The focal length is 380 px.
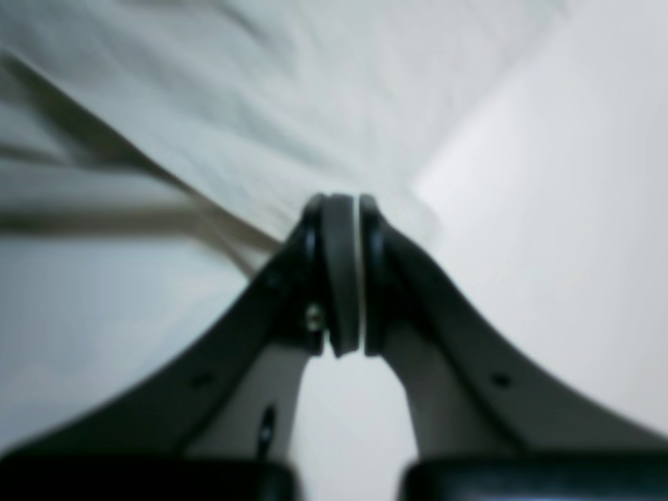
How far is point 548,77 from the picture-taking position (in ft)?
0.809

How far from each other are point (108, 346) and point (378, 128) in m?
0.200

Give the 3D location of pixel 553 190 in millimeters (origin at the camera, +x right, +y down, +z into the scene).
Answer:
(145, -40, 244)

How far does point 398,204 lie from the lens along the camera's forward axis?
23.5 cm

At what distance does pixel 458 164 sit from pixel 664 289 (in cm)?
16.9

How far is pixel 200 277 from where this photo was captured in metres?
0.221

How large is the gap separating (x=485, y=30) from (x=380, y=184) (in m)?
0.126

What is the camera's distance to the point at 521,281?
0.781 feet

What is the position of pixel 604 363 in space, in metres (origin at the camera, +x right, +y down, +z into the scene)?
(0.177, 0.074, 0.239)

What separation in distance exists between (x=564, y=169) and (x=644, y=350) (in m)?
0.133

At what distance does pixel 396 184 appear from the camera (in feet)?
0.772

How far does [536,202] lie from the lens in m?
0.242

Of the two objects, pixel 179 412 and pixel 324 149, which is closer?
pixel 179 412

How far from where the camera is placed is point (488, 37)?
24.5cm

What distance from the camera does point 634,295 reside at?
24.5 cm

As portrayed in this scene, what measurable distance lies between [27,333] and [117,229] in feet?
0.237

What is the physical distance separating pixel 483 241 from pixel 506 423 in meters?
0.206

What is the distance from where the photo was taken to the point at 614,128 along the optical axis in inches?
9.81

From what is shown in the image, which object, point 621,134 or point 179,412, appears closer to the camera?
point 179,412

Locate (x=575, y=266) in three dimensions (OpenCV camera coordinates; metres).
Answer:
(0.159, 0.010, 0.242)
